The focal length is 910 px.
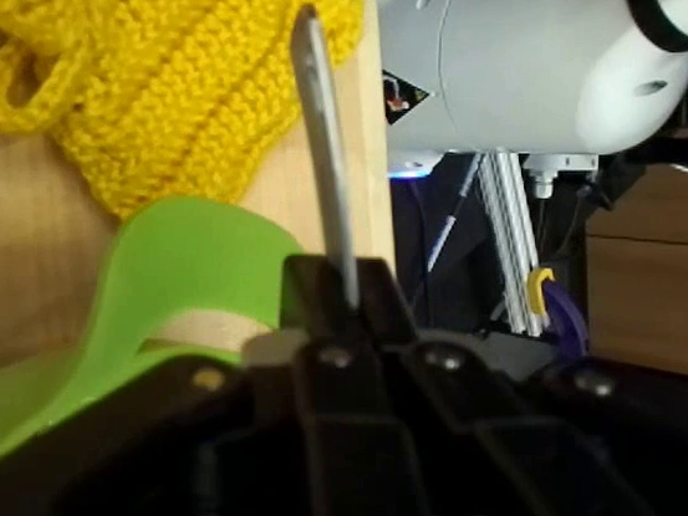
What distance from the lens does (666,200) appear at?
2616 millimetres

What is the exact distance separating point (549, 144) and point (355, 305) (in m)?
0.400

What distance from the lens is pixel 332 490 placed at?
9.4 centimetres

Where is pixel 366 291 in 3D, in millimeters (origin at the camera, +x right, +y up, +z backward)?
(3, -6, -157)

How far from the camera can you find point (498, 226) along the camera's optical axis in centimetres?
84.2

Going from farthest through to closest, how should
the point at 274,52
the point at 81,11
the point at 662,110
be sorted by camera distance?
the point at 662,110 > the point at 274,52 > the point at 81,11

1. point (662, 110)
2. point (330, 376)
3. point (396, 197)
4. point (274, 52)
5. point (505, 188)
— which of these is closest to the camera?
point (330, 376)

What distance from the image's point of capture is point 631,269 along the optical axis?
2.757 meters

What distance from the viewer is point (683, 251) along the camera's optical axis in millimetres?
2650

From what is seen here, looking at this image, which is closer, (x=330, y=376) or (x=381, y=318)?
(x=330, y=376)

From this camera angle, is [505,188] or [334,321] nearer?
[334,321]

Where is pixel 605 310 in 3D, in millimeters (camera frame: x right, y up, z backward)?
(747, -150, -2870)

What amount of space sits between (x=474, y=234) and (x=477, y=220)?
0.014m

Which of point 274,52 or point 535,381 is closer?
point 535,381

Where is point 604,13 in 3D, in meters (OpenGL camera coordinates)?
(0.126, 0.122, -0.479)

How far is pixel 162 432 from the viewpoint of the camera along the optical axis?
10.7 cm

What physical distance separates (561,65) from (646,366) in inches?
100.17

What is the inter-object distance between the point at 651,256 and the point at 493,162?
2.021 metres

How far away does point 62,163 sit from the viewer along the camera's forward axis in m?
0.296

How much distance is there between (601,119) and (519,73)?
0.048 metres

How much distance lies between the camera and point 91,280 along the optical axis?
31.1 centimetres

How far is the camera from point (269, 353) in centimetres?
14.4

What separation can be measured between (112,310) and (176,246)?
0.028 meters
